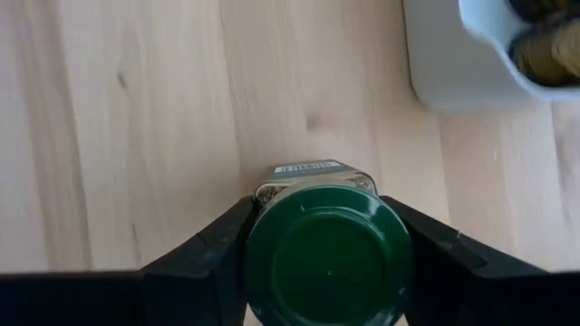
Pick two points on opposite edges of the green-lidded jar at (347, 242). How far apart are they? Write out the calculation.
Physical size ≈ 4.1 cm
Endpoints: (247, 243), (409, 242)
Size in pixels = sqrt((409 - 247)^2 + (243 - 242)^2) = 162 px
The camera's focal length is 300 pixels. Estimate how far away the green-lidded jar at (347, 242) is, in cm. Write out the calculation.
Distance from the camera = focal length * physical size / size in pixels = 300 * 4.1 / 162 = 7.6 cm
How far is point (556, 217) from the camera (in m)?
0.216
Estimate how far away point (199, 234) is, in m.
0.073
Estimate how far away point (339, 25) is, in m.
0.196
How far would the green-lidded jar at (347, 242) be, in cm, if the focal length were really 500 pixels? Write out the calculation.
Distance from the camera = focal length * physical size / size in pixels = 500 * 4.1 / 162 = 12.7 cm
